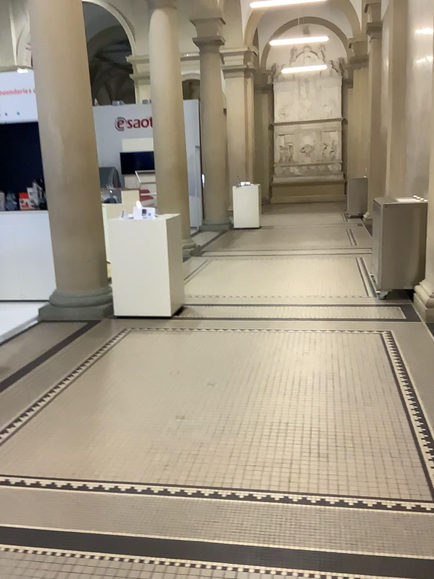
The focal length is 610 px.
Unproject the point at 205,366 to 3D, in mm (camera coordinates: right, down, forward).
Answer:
(-88, 573, 4542)

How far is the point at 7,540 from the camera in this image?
97.6 inches

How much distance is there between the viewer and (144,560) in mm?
2322

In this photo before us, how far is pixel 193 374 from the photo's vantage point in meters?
4.37

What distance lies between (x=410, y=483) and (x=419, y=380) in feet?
4.57

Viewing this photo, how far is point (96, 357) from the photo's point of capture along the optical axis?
484 cm

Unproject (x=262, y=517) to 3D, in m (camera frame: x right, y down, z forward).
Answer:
(0.19, 0.97, 2.59)

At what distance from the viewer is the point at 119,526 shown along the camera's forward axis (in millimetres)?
2559

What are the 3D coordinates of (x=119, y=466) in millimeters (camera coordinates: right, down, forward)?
(-497, 901, 3088)

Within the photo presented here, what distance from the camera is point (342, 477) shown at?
9.47 feet

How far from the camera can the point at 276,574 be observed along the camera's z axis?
222cm

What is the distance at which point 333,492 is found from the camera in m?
2.77

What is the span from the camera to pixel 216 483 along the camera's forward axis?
2884 millimetres

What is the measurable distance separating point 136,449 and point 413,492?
55.8 inches
